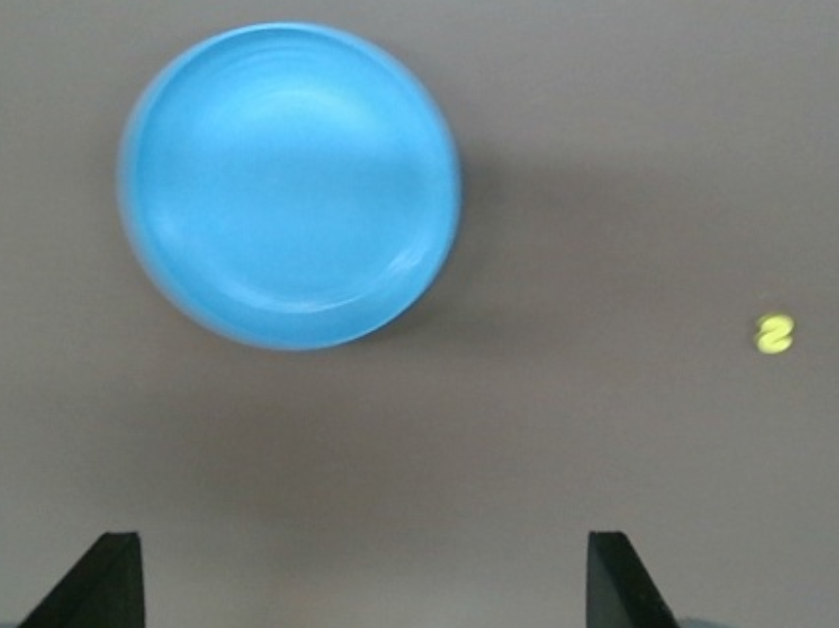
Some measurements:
Before approaching the blue plate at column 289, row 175, the arm must first move 0.07 m to the left and 0.09 m up.
